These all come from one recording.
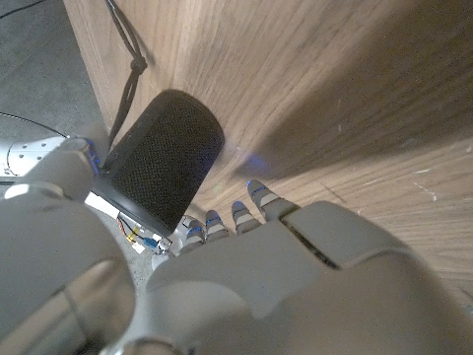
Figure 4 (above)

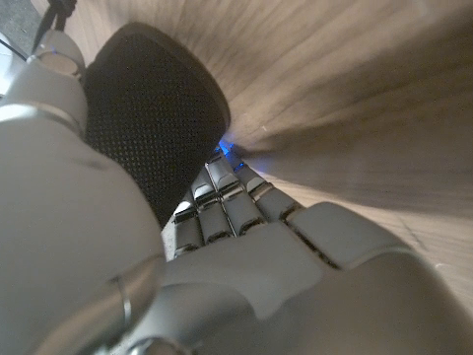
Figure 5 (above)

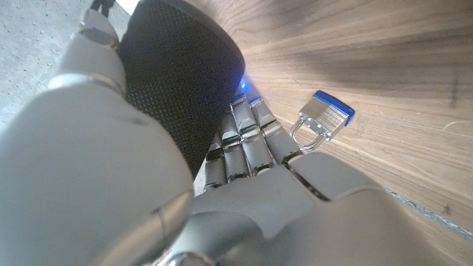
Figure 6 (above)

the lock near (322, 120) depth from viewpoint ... 20.2 centimeters
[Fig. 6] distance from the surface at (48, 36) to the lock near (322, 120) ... 95.9 centimeters
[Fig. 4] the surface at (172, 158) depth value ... 17.7 centimeters
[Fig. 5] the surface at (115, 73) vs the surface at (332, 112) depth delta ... 2.1 centimeters
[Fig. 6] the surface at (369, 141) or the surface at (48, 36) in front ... the surface at (369, 141)
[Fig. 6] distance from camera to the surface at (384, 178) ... 23.9 centimeters
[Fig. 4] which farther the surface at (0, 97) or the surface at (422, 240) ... the surface at (0, 97)
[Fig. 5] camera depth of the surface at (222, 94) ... 9.3 centimeters
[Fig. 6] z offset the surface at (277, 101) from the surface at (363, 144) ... 13.4 centimeters
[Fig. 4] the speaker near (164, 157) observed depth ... 17.4 centimeters
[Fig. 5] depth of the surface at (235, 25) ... 6.2 centimeters
